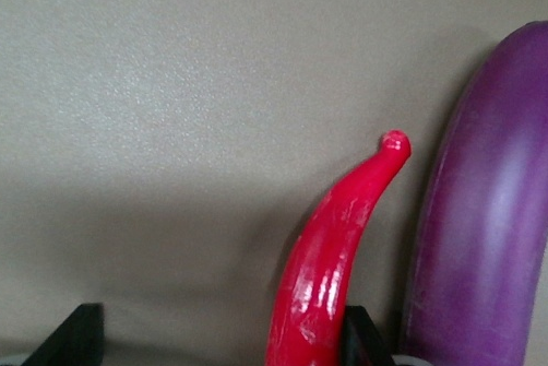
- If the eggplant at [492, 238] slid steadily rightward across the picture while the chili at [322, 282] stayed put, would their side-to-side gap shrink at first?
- No.
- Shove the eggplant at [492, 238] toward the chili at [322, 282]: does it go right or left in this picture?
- Left.
